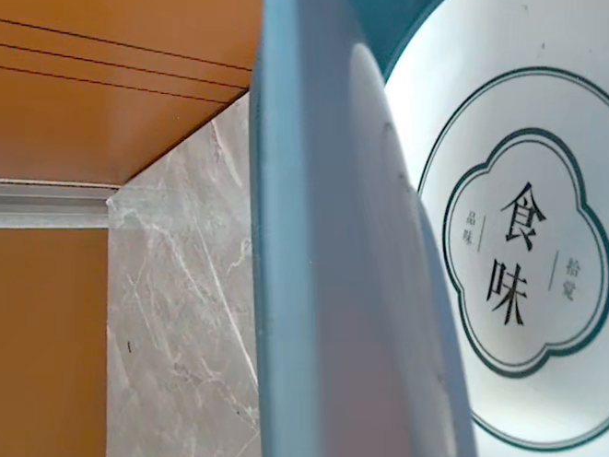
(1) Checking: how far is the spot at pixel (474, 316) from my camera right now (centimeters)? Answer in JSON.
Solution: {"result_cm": 22.0}
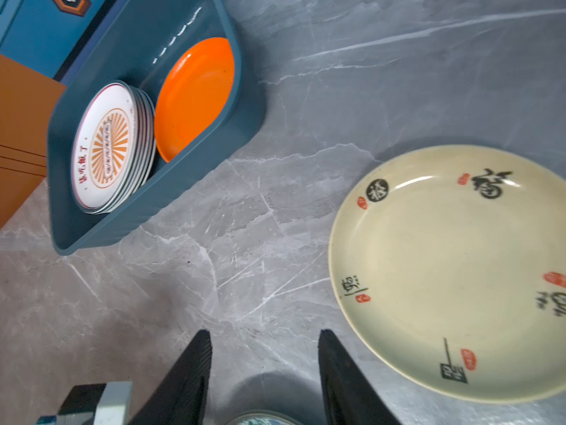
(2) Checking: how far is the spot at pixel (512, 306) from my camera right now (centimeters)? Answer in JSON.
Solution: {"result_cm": 16.4}
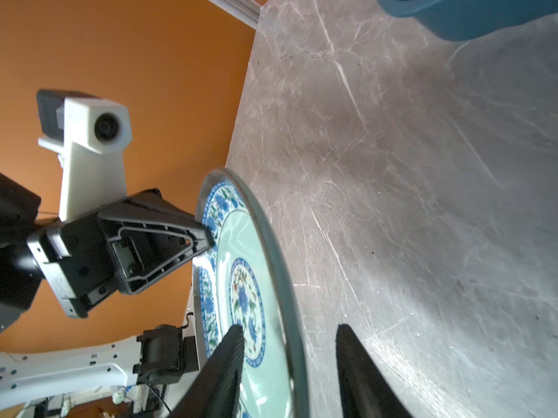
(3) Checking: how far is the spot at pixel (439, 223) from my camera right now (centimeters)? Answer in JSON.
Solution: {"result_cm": 17.6}
